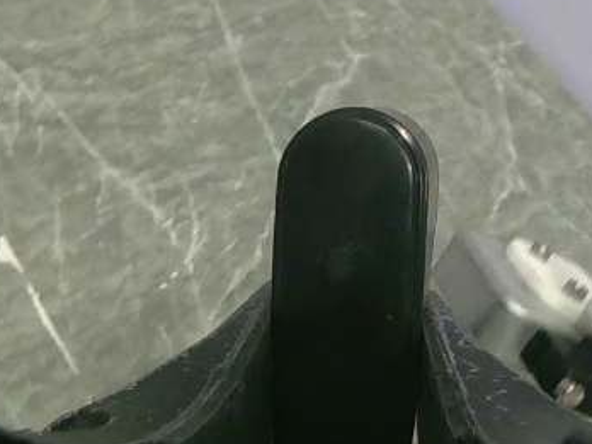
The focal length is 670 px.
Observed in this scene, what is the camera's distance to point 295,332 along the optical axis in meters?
0.117

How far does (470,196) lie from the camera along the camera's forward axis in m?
0.571

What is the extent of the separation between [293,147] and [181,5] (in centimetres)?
51.2

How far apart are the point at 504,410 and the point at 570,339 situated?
58mm

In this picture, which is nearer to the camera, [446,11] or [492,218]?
[492,218]

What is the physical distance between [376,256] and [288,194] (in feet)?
0.060

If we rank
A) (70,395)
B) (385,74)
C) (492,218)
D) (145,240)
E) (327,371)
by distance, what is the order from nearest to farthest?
(327,371) < (70,395) < (145,240) < (492,218) < (385,74)

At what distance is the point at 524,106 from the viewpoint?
2.241 ft

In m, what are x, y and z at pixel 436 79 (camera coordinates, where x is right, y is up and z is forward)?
(0.140, 0.143, 0.656)

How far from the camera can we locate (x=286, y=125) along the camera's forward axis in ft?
1.797

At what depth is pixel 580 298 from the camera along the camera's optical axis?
0.474 ft

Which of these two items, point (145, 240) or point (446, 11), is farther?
point (446, 11)

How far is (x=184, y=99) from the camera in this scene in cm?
52.7

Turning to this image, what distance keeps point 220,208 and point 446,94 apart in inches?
11.29

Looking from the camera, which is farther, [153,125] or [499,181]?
[499,181]

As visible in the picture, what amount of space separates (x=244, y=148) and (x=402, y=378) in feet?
1.434

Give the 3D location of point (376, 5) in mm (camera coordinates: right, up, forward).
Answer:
(85, 227, 693)

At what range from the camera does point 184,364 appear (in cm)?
10.3

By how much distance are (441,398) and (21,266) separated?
36.8 centimetres

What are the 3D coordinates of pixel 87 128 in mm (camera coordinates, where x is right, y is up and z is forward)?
(-143, 65, 481)

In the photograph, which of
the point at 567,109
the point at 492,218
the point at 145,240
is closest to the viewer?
the point at 145,240

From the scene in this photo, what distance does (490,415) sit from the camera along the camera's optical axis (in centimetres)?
7.9

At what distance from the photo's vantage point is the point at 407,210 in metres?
0.111
